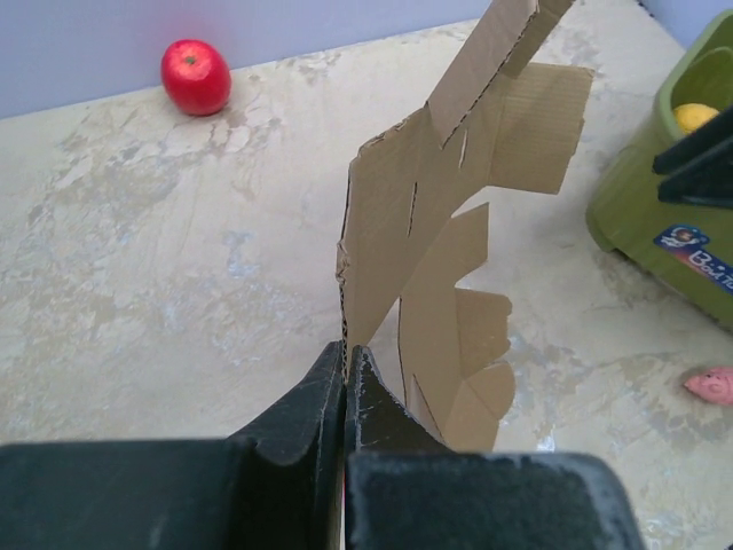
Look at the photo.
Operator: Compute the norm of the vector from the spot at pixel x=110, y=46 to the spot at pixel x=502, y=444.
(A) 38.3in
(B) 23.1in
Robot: B
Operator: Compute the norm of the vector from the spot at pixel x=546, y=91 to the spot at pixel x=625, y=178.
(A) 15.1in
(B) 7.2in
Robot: B
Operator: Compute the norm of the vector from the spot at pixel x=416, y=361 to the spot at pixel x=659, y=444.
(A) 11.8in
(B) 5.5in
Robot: A
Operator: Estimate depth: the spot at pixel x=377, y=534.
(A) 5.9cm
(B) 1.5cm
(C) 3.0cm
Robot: C
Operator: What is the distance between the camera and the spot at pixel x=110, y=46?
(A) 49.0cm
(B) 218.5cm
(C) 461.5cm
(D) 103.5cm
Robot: A
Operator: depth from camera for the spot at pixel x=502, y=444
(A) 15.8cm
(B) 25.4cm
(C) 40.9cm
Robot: C
